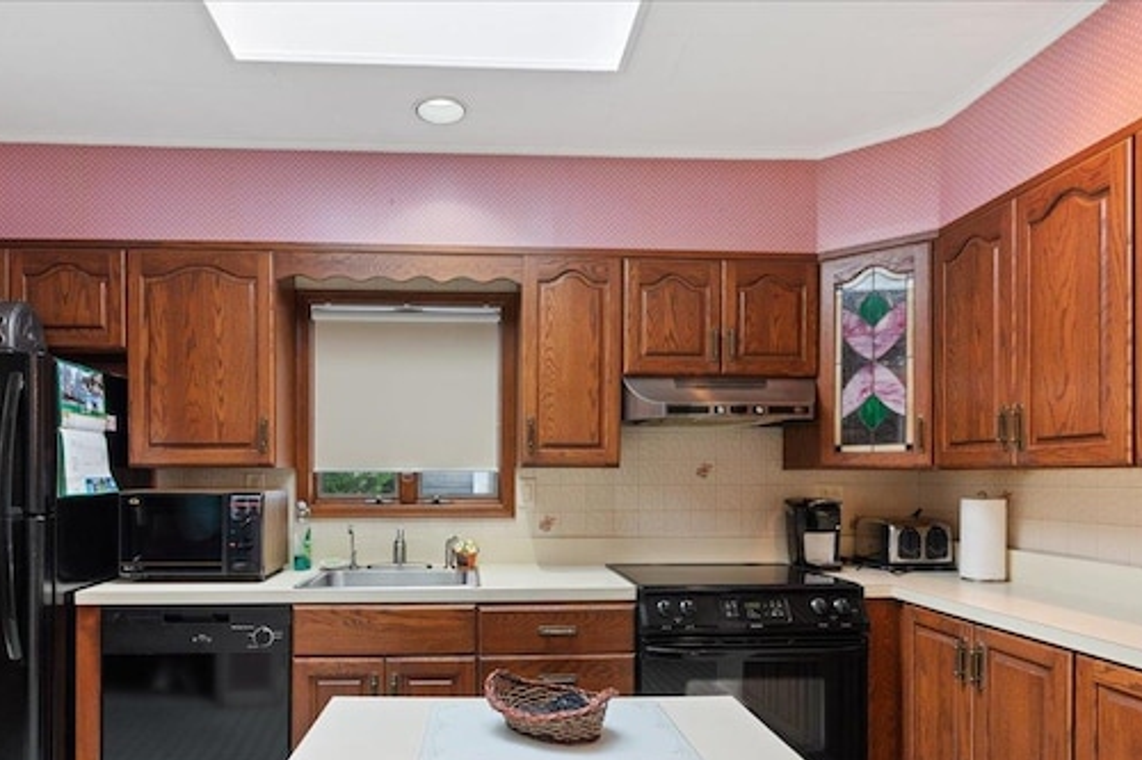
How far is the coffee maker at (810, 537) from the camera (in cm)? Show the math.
Edges: (813, 497), (813, 569)
Actual size ≈ 28.4 cm
Size in pixels = 569 - 497 = 72 px
Focal length ≈ 780 px
Distance = focal length · actual size / size in pixels = 780 · 28.4 / 72 = 307.7 cm
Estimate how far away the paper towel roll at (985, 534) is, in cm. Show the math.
Edges: (982, 495), (982, 581)
Actual size ≈ 29.9 cm
Size in pixels = 581 - 495 = 86 px
Distance = focal length · actual size / size in pixels = 780 · 29.9 / 86 = 271.2 cm
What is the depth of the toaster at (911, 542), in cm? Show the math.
Edges: (854, 544), (955, 542)
Actual size ≈ 39.1 cm
Size in pixels = √((955 - 854)² + (544 - 542)²) = 101 px
Distance = focal length · actual size / size in pixels = 780 · 39.1 / 101 = 302.0 cm
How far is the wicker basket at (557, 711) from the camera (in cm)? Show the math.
Edges: (483, 693), (606, 716)
Actual size ≈ 20.0 cm
Size in pixels = √((606 - 483)² + (716 - 693)²) = 125 px
Distance = focal length · actual size / size in pixels = 780 · 20.0 / 125 = 124.8 cm
